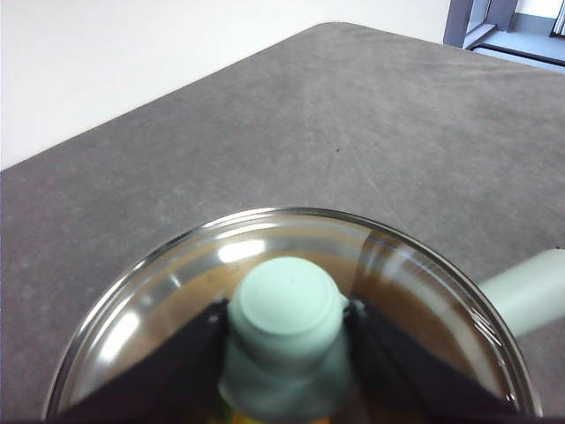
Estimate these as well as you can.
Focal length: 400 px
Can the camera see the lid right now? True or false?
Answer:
True
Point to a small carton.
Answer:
Small carton not found
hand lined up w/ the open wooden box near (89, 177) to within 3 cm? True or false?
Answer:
Open wooden box not visible
